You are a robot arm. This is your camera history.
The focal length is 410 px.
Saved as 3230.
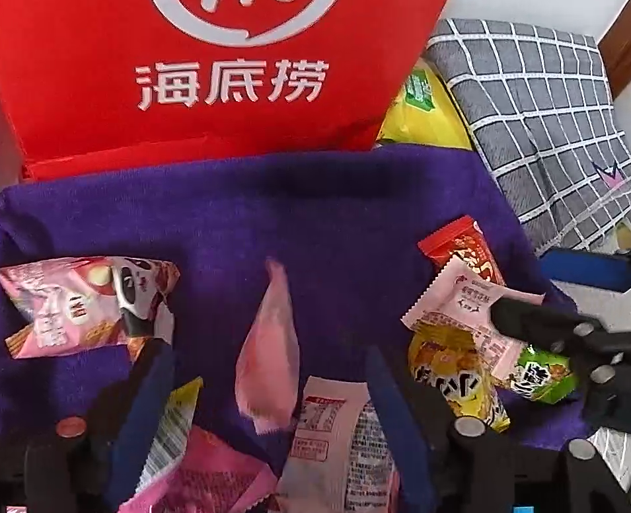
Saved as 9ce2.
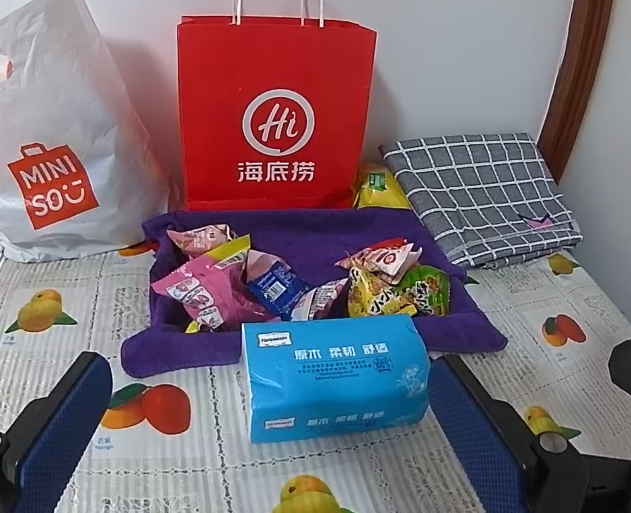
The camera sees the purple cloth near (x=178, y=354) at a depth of 0.345 metres.
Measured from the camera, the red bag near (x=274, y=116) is 0.445 metres away.
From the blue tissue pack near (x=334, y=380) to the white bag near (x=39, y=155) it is 0.369 metres.
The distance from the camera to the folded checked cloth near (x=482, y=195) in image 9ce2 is 0.608 metres.
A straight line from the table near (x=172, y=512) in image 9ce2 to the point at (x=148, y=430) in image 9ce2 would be 0.077 metres long.
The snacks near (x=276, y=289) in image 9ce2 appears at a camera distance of 0.408 metres.
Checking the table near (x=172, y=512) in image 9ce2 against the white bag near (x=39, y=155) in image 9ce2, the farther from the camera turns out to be the white bag.
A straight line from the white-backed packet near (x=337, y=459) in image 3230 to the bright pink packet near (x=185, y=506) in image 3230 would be 0.069 metres long.
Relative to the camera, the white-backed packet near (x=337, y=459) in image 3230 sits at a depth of 0.163 metres.
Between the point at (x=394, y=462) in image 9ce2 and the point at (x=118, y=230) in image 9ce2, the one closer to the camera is the point at (x=394, y=462) in image 9ce2.
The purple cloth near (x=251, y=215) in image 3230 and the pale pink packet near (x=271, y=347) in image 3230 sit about 0.088 metres from each other.
